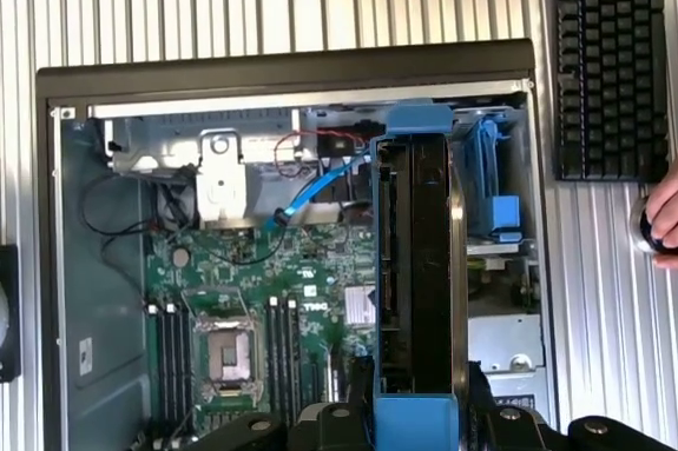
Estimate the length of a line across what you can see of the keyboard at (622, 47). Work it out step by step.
True span ≈ 12.0 cm
Opposite edges: (558, 48), (664, 47)
Span in the image = √((664 - 558)² + (48 - 47)²) = 106 px
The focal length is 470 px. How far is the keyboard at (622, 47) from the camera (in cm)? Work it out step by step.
Distance = focal length · true span / span in the image = 470 · 12.0 / 106 = 53.2 cm
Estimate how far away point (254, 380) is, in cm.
51.9
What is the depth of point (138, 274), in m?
0.513
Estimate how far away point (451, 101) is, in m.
0.393
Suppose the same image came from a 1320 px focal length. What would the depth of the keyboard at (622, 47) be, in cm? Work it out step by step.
Distance = focal length · true span / span in the image = 1320 · 12.0 / 106 = 149.4 cm
